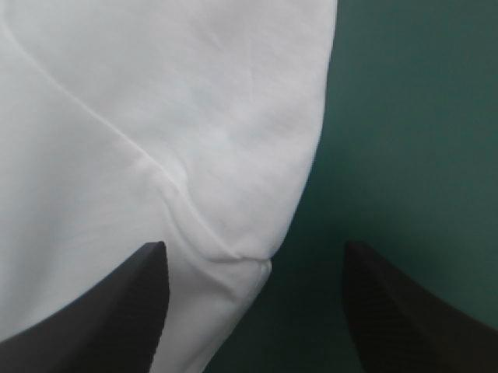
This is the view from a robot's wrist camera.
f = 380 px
### Determine how far the end effector tips are from the T-shirt located at 156,116. Roughly is fine. Tell me briefly.
The separation between the fingertips and the T-shirt located at 156,116 measures 3 inches.

